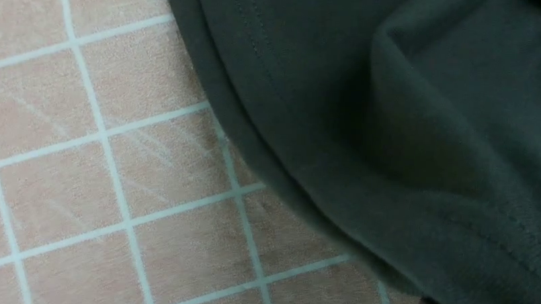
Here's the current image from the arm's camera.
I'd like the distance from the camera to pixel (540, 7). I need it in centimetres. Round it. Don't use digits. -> twenty-seven centimetres
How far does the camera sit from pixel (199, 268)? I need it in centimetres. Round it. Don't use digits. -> twenty-five centimetres
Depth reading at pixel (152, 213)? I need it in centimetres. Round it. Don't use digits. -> twenty-five centimetres
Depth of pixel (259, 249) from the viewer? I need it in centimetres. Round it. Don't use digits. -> twenty-five centimetres
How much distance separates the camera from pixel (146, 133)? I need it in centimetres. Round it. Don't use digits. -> twenty-six centimetres
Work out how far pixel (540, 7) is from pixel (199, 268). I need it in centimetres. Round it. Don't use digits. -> eighteen centimetres
